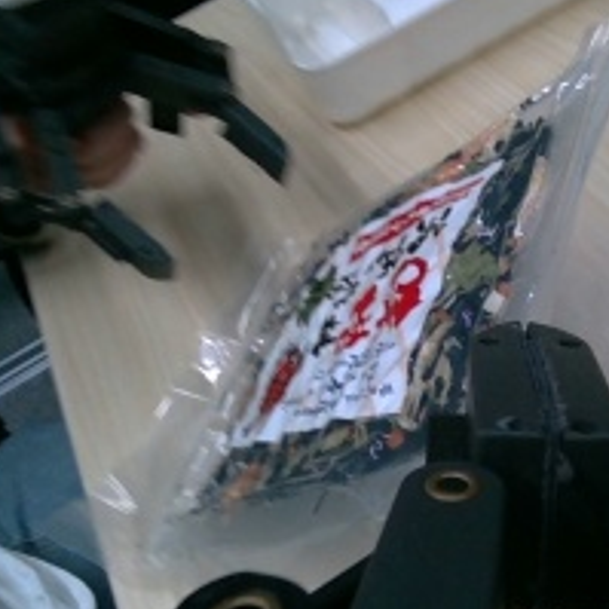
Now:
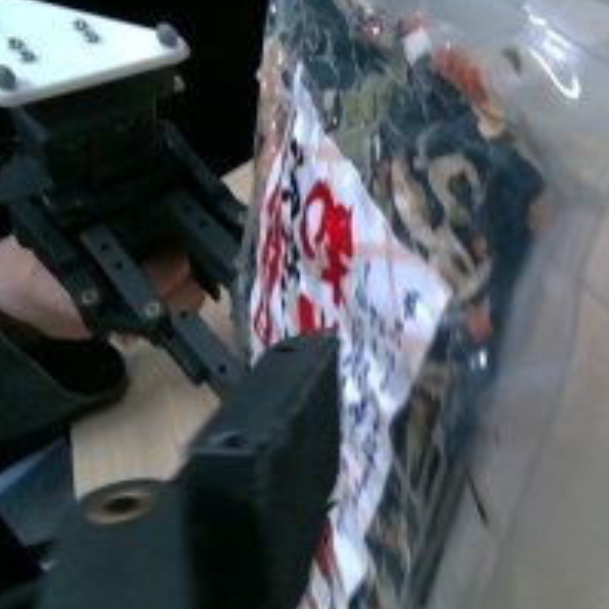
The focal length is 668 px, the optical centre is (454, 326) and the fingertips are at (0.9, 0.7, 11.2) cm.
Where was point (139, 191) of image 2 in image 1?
[92, 74]
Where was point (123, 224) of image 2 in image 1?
[75, 107]
